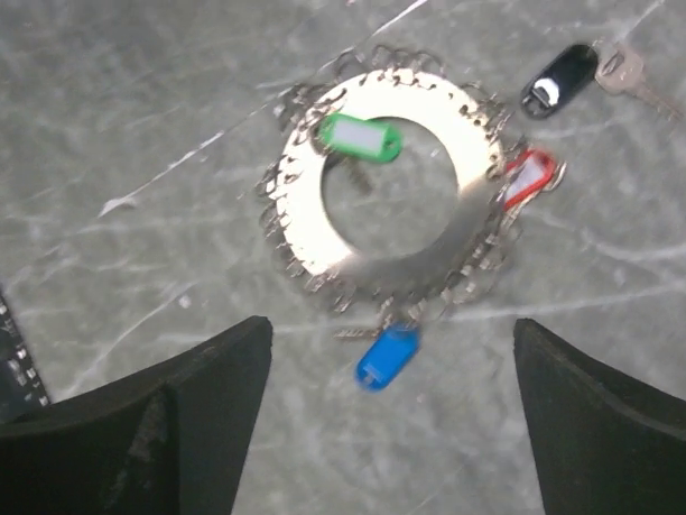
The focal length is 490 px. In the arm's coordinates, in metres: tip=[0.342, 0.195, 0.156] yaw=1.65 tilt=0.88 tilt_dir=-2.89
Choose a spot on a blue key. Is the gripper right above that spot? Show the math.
Blue key: pixel (394, 348)
Spot straight below the gripper: (447, 296)
Error right in the image: about -0.033 m
Error up in the image: about -0.032 m
Image right, in the arm's axes = (cos(yaw), sin(yaw)) = (cos(1.65), sin(1.65)) = (-0.079, 0.997)
Image up, in the arm's axes = (-sin(yaw), cos(yaw)) = (-0.997, -0.079)
Move = error right * image right + error up * image up = -0.033 * (-0.079, 0.997) + (-0.032) * (-0.997, -0.079) = (0.035, -0.030) m
New position = tip + move = (0.342, 0.195) + (0.035, -0.030) = (0.377, 0.165) m
Length of the move = sqrt(0.035^2 + (-0.030)^2) = 0.046 m
Lined up (within 0.02 m)? 0.046 >= 0.02, so no
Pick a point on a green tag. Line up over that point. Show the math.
Green tag: pixel (368, 139)
Spot straight below the gripper: (447, 296)
Error right in the image: about -0.047 m
Error up in the image: about 0.094 m
Image right, in the arm's axes = (cos(yaw), sin(yaw)) = (cos(1.65), sin(1.65)) = (-0.079, 0.997)
Image up, in the arm's axes = (-sin(yaw), cos(yaw)) = (-0.997, -0.079)
Move = error right * image right + error up * image up = -0.047 * (-0.079, 0.997) + 0.094 * (-0.997, -0.079) = (-0.090, -0.054) m
New position = tip + move = (0.342, 0.195) + (-0.090, -0.054) = (0.252, 0.141) m
Length of the move = sqrt((-0.090)^2 + (-0.054)^2) = 0.105 m
Lined up already (within 0.02 m)? 0.105 >= 0.02, so no
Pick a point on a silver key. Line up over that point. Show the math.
Silver key: pixel (618, 77)
Spot straight below the gripper: (447, 296)
Error right in the image: about 0.096 m
Error up in the image: about 0.124 m
Image right, in the arm's axes = (cos(yaw), sin(yaw)) = (cos(1.65), sin(1.65)) = (-0.079, 0.997)
Image up, in the arm's axes = (-sin(yaw), cos(yaw)) = (-0.997, -0.079)
Move = error right * image right + error up * image up = 0.096 * (-0.079, 0.997) + 0.124 * (-0.997, -0.079) = (-0.131, 0.086) m
New position = tip + move = (0.342, 0.195) + (-0.131, 0.086) = (0.211, 0.281) m
Length of the move = sqrt((-0.131)^2 + 0.086^2) = 0.157 m
Lined up already (within 0.02 m)? 0.157 >= 0.02, so no
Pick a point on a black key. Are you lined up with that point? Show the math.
Black key: pixel (552, 89)
Spot straight below the gripper: (447, 296)
Error right in the image: about 0.060 m
Error up in the image: about 0.119 m
Image right, in the arm's axes = (cos(yaw), sin(yaw)) = (cos(1.65), sin(1.65)) = (-0.079, 0.997)
Image up, in the arm's axes = (-sin(yaw), cos(yaw)) = (-0.997, -0.079)
Move = error right * image right + error up * image up = 0.060 * (-0.079, 0.997) + 0.119 * (-0.997, -0.079) = (-0.123, 0.050) m
New position = tip + move = (0.342, 0.195) + (-0.123, 0.050) = (0.219, 0.245) m
Length of the move = sqrt((-0.123)^2 + 0.050^2) = 0.133 m
Lined up (within 0.02 m)? 0.133 >= 0.02, so no
